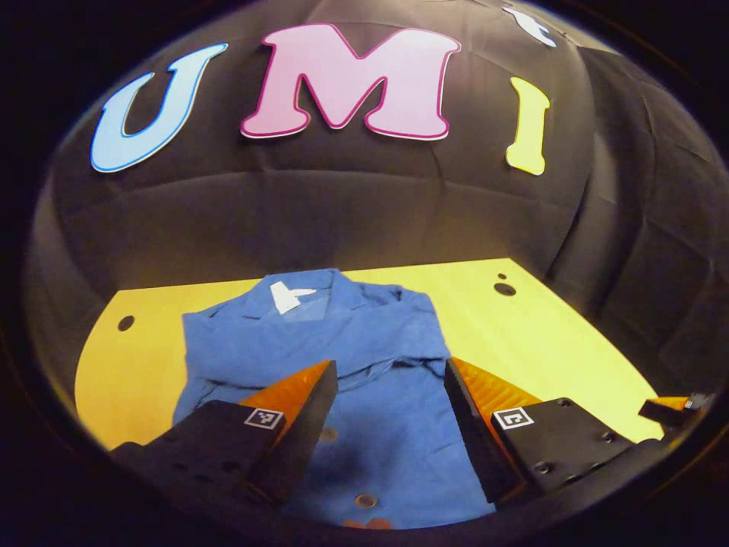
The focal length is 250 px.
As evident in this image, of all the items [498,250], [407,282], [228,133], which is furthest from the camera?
[498,250]

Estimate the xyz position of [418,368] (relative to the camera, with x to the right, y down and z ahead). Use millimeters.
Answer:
(68, 141, 292)

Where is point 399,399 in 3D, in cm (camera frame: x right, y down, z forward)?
(3.6, 16.2, 23.8)

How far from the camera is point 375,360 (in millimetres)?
278

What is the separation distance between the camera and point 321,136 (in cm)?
35.6

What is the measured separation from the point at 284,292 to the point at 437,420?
340mm

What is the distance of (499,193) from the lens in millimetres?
478

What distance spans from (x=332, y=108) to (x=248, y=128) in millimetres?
151

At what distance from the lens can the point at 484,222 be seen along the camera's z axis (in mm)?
525

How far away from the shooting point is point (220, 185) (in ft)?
1.21

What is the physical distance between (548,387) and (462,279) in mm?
332

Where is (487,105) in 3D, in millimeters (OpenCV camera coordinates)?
(241, -405, 340)

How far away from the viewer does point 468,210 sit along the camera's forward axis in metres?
0.49

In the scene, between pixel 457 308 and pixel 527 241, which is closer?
pixel 457 308

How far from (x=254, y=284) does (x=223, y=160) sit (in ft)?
0.96

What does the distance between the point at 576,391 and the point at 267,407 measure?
1.444 ft

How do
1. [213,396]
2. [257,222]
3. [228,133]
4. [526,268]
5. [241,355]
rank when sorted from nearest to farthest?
1. [213,396]
2. [241,355]
3. [228,133]
4. [257,222]
5. [526,268]

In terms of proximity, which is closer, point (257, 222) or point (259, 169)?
point (259, 169)

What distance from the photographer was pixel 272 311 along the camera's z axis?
1.220 feet

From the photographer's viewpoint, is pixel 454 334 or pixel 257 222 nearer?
pixel 454 334

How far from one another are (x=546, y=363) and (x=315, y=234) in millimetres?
507

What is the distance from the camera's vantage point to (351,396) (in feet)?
0.79

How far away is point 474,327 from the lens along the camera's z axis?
387 millimetres
